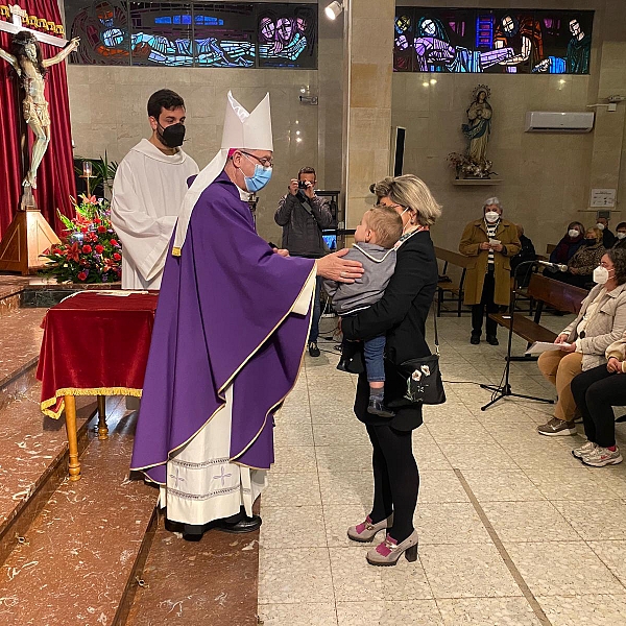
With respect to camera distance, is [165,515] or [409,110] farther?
[409,110]

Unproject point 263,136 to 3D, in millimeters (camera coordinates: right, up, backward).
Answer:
(-193, 690, -2420)

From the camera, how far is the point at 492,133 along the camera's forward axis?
33.2 feet

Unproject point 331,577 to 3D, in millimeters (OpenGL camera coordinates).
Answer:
(78, -1128, -2645)

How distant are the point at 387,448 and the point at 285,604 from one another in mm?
743

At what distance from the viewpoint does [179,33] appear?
10.2 m

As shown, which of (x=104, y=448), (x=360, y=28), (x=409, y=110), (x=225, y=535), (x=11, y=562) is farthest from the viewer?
(x=409, y=110)

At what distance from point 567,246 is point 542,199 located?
93.5 inches

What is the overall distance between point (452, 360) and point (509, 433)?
6.43 feet

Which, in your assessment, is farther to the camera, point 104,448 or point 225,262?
point 104,448

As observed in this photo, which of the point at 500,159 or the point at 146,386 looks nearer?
the point at 146,386

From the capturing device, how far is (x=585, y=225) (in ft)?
34.0

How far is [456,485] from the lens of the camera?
350cm

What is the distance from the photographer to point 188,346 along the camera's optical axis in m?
2.37

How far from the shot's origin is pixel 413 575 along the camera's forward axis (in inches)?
105

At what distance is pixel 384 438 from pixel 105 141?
30.3 ft

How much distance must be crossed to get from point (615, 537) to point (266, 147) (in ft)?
8.01

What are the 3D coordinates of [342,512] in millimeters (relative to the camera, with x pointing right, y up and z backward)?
(152, -1025, -3180)

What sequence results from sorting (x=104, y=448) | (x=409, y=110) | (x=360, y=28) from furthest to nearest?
(x=409, y=110) > (x=360, y=28) > (x=104, y=448)

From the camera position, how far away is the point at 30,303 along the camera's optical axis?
580 centimetres

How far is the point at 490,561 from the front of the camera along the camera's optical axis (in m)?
2.76

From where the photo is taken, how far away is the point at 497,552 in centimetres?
283

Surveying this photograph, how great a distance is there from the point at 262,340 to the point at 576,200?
374 inches
